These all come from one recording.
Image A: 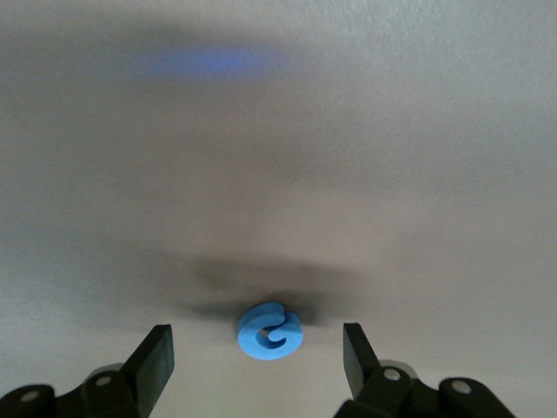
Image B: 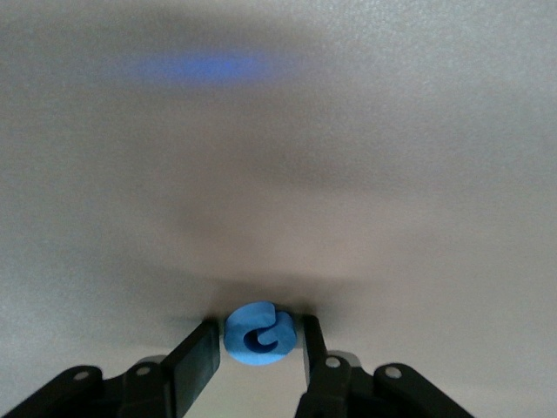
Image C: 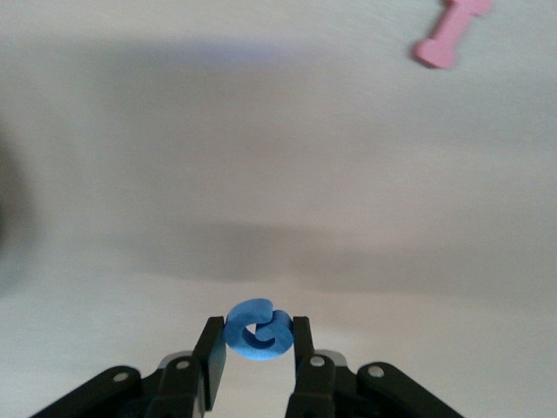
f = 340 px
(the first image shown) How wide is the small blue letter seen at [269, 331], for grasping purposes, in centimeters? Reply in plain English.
Looks like 3.2 centimeters.
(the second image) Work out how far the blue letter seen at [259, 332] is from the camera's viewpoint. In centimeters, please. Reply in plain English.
I'd say 14.5 centimeters.
